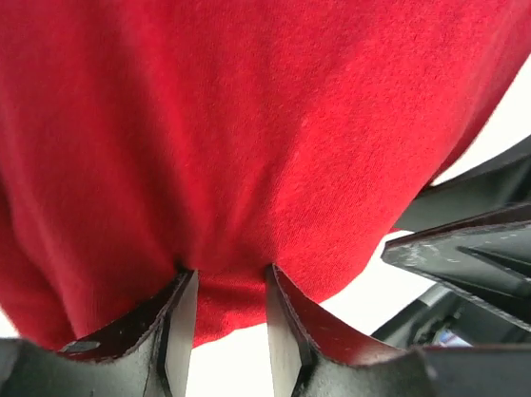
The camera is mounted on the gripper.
Along the tool axis, the red cloth at pixel <206, 143> sits beyond the tool tip by 1.6 cm.
In the left-right direction, the red cloth at pixel <206, 143> is displaced from the claw by 0.6 cm left.
